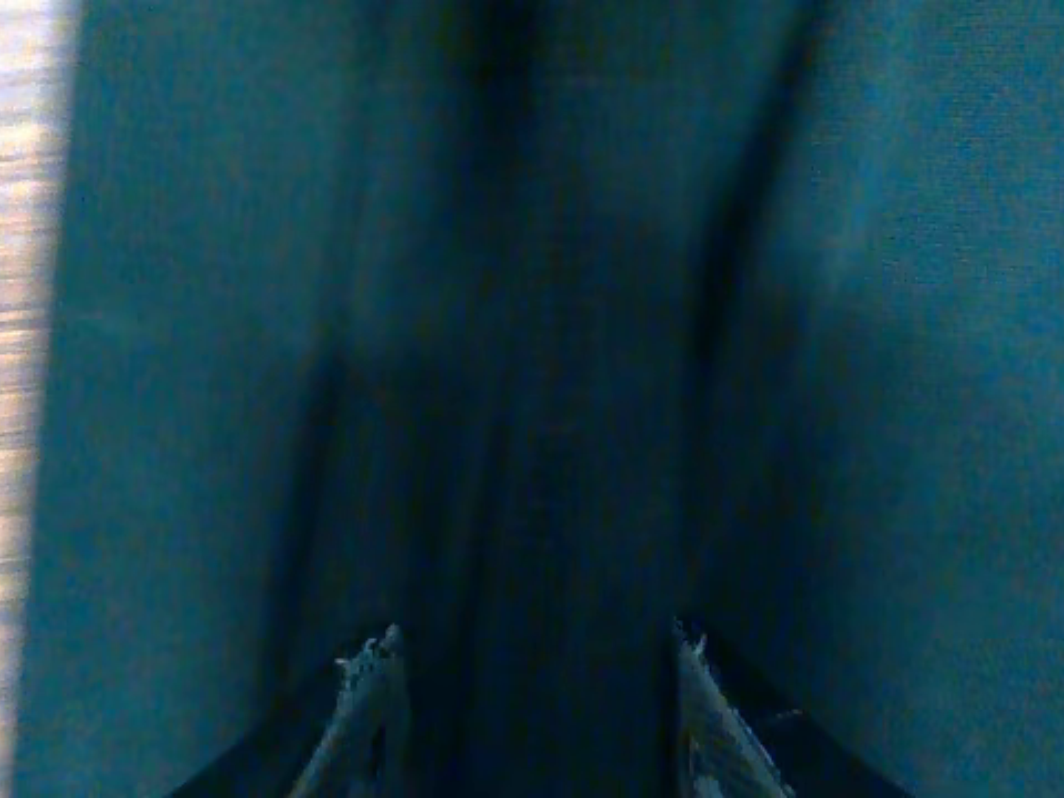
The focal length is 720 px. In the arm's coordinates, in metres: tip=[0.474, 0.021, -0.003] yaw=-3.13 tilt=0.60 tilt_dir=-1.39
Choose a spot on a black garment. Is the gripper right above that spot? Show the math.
Black garment: pixel (608, 313)
Spot straight below the gripper: (534, 639)
Gap right in the image: about 0.012 m
Gap up in the image: about 0.048 m
Image right, in the arm's axes = (cos(yaw), sin(yaw)) = (cos(-3.13), sin(-3.13)) = (-1.000, -0.012)
Image up, in the arm's axes = (-sin(yaw), cos(yaw)) = (0.012, -1.000)
Move = gap right * image right + gap up * image up = 0.012 * (-1.000, -0.012) + 0.048 * (0.012, -1.000) = (-0.011, -0.048) m
Goal = tip + move = (0.474, 0.021) + (-0.011, -0.048) = (0.463, -0.027) m
Distance to move = sqrt((-0.011)^2 + (-0.048)^2) = 0.049 m
Lined up (within 0.02 m)? 0.049 >= 0.02, so no
